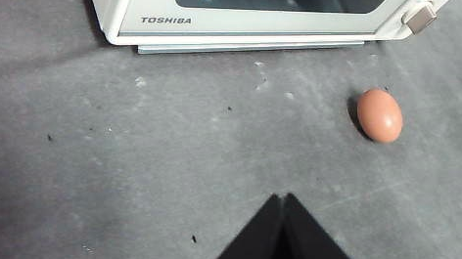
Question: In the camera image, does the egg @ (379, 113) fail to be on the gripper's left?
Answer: Yes.

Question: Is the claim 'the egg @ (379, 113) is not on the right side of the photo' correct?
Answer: No.

